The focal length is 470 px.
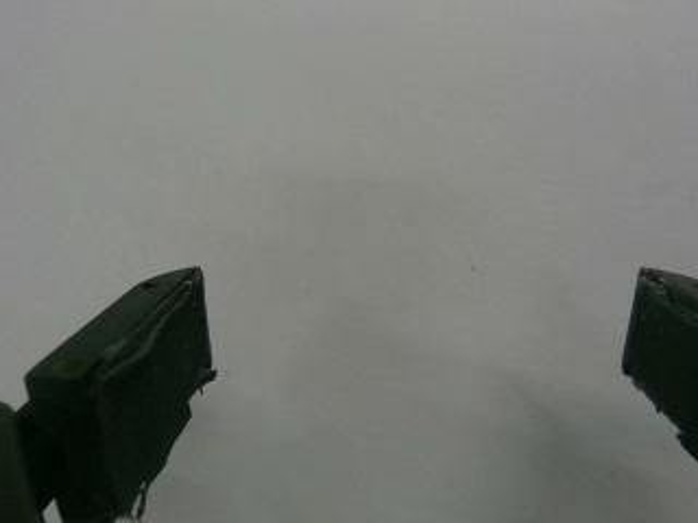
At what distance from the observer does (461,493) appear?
0.348ft

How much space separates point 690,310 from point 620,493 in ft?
0.181

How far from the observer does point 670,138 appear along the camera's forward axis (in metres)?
0.165

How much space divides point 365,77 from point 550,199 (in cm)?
8.6

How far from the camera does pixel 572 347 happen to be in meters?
0.124

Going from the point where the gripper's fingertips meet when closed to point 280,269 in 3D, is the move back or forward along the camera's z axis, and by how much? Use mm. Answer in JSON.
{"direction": "forward", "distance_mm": 28}

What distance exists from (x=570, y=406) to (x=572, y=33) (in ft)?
0.541

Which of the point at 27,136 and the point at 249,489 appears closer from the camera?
the point at 249,489

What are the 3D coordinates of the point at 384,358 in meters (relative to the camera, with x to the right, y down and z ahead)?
(0.010, 0.025, 0.124)

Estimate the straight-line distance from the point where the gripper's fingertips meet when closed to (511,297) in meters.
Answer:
0.038

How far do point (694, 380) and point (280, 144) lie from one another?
13.7cm

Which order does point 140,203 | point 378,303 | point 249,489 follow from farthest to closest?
point 140,203, point 378,303, point 249,489

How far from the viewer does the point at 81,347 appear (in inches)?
2.55

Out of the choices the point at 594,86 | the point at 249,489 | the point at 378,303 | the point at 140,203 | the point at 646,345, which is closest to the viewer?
the point at 646,345

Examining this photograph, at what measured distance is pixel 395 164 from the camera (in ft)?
0.529

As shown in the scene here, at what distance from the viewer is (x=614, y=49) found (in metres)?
0.194

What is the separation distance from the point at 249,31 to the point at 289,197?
0.095 metres

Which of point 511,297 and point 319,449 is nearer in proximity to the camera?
point 319,449

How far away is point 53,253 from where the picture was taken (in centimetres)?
14.4

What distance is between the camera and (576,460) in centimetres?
10.9

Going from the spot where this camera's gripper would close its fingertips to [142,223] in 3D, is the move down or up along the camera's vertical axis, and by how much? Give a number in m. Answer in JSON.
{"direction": "up", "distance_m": 0.020}

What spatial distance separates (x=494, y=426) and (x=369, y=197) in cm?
7.8

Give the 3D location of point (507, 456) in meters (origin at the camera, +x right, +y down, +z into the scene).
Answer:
(0.038, 0.046, 0.110)

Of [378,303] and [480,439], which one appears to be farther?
[378,303]

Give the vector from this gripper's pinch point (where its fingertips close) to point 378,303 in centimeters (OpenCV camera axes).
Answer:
(-0.6, 0.3, 2.1)

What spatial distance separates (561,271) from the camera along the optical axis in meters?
0.137

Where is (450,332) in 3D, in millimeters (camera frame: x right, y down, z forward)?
(28, 19, 127)
